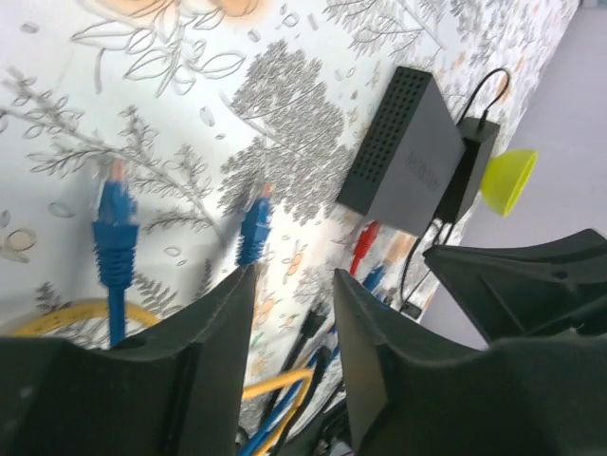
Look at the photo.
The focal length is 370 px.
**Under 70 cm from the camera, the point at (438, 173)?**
yes

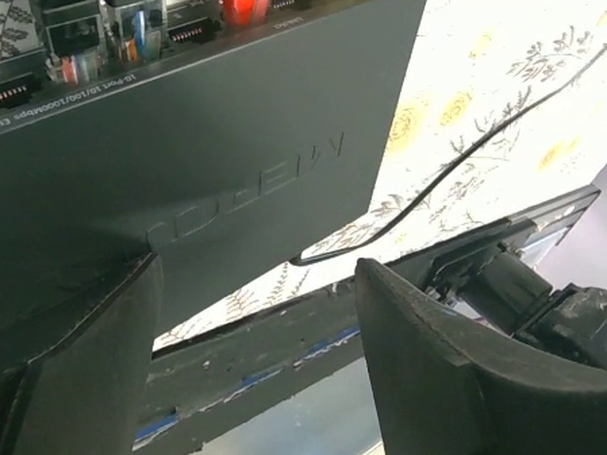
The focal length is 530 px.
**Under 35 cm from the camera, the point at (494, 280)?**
no

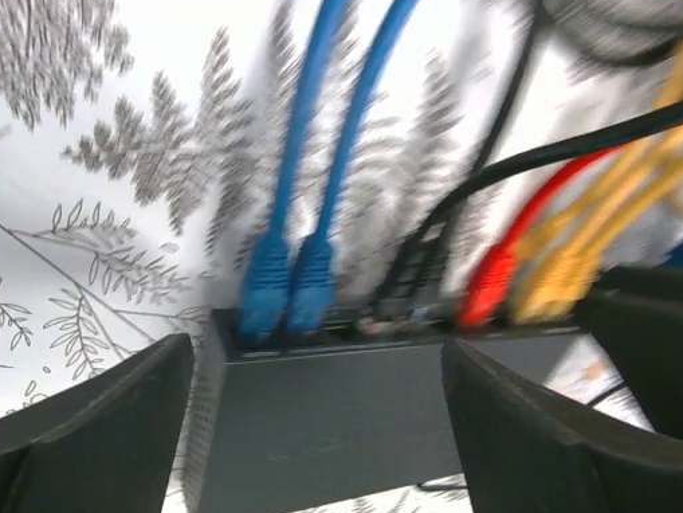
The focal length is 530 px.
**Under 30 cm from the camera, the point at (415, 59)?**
yes

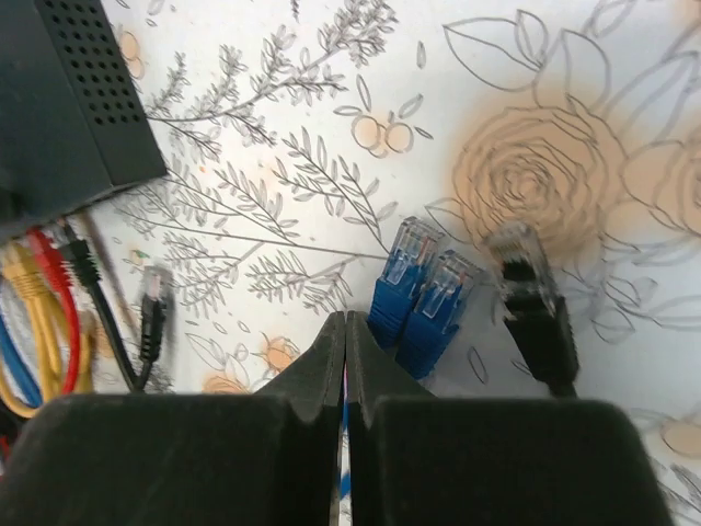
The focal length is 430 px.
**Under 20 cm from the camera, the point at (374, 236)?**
yes

